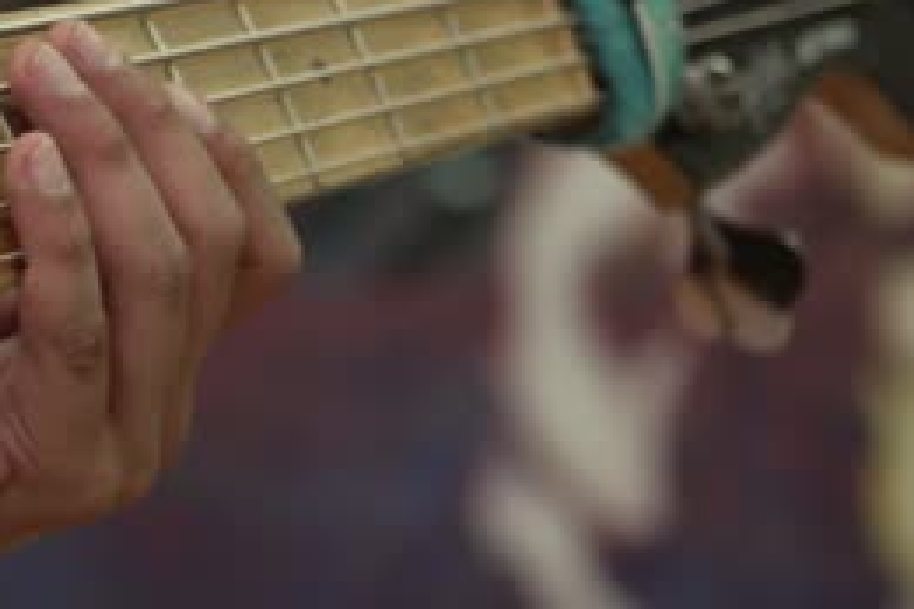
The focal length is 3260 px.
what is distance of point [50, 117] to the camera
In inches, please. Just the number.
29.2

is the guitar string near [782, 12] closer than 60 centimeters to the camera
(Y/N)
N

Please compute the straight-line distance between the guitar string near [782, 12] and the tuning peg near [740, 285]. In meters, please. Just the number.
0.079

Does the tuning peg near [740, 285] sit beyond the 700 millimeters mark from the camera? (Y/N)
Y

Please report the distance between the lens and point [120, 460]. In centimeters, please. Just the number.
78.4

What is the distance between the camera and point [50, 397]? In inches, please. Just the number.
30.1

